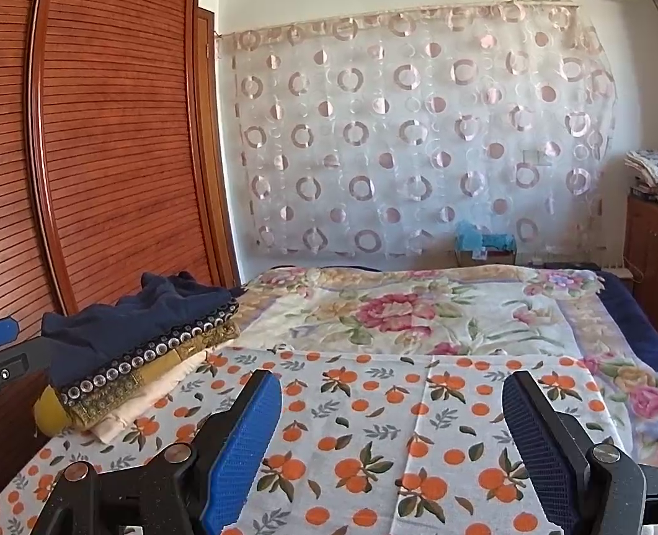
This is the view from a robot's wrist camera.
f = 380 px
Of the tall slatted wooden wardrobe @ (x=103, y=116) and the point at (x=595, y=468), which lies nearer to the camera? the point at (x=595, y=468)
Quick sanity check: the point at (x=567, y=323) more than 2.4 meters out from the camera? no
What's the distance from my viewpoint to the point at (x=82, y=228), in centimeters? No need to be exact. Around 88 centimeters.
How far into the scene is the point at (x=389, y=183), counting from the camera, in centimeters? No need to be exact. It's roughly 213 centimeters from the lens.
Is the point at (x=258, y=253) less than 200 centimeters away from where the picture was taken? no
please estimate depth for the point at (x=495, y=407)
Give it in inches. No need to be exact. That's 15 inches.
